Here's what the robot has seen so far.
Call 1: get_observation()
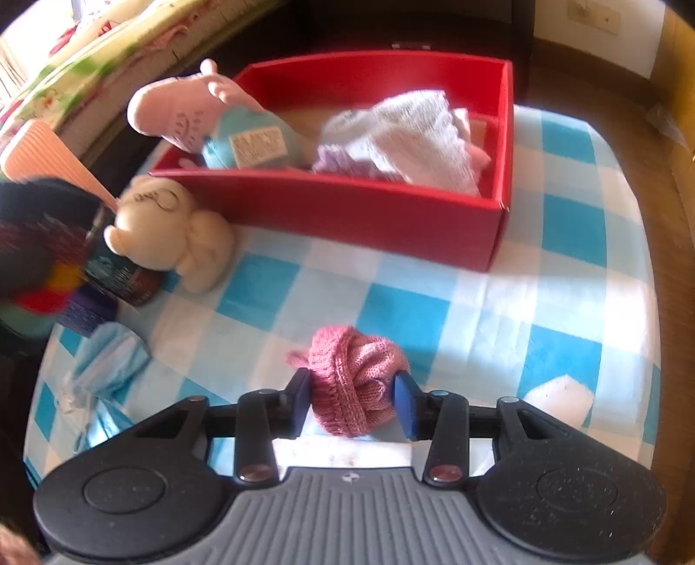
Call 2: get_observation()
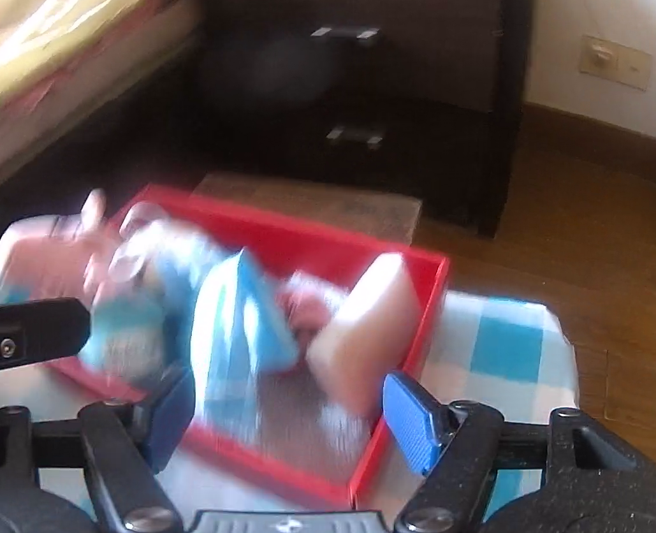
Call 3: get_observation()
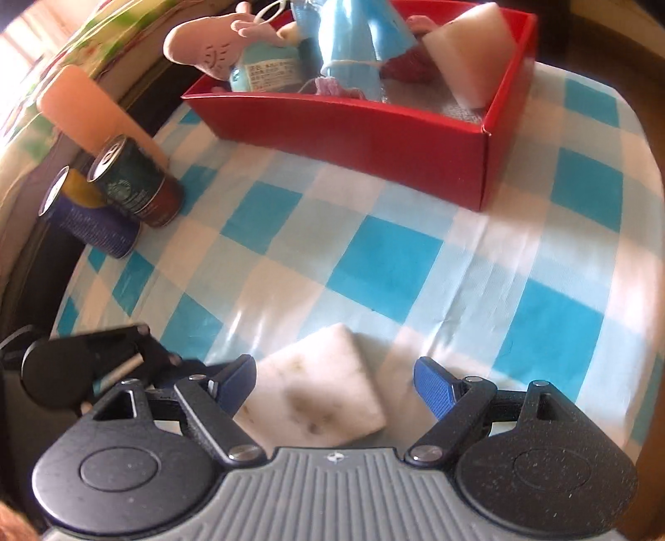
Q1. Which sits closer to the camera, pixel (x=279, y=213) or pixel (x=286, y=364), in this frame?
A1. pixel (x=286, y=364)

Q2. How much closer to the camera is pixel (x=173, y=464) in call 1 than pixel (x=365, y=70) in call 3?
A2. 10.1 centimetres

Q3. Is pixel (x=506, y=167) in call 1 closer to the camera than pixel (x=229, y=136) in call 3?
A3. yes

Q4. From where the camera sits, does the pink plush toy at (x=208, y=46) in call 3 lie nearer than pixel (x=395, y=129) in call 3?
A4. no

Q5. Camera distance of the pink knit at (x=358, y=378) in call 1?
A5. 13.2 centimetres

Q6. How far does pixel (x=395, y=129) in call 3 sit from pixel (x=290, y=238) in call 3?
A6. 10.5 centimetres

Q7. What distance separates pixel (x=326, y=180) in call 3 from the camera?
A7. 22.2 centimetres

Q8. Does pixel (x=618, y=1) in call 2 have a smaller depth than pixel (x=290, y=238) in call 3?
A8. no

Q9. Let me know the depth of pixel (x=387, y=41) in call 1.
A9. 56.5 centimetres

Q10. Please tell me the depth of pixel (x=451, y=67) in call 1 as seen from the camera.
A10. 22.8 centimetres

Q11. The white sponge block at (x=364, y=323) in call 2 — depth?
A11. 28.9 centimetres

